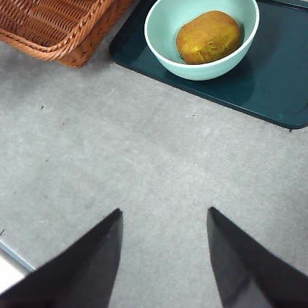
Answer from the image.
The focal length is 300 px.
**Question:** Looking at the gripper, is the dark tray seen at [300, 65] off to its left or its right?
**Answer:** From what I can see, right.

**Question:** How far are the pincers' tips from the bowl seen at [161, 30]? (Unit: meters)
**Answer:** Close to 0.283 m.

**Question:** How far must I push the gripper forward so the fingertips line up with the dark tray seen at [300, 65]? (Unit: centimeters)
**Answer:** 24.5 cm ahead.

